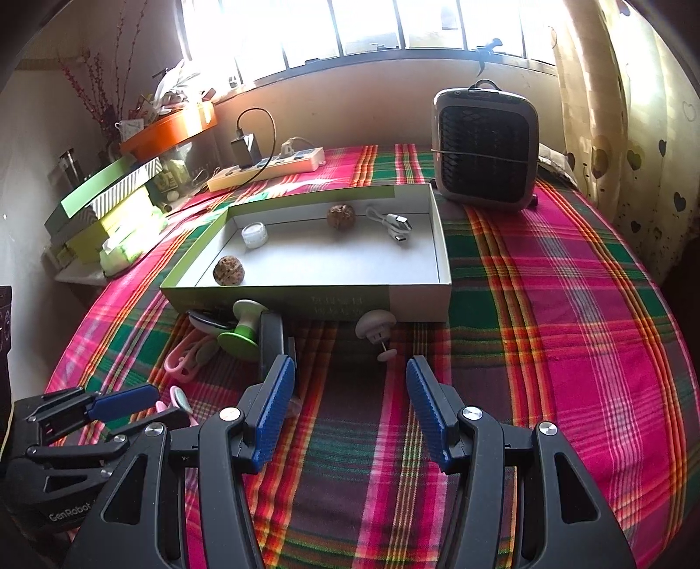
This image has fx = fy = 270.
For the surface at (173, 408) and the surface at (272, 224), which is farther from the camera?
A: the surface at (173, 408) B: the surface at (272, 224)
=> B
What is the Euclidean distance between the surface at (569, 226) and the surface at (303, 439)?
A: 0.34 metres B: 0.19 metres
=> A
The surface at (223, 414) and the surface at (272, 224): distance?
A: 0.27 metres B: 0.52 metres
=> A
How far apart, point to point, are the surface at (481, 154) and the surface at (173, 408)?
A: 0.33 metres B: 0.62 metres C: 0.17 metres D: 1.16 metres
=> A
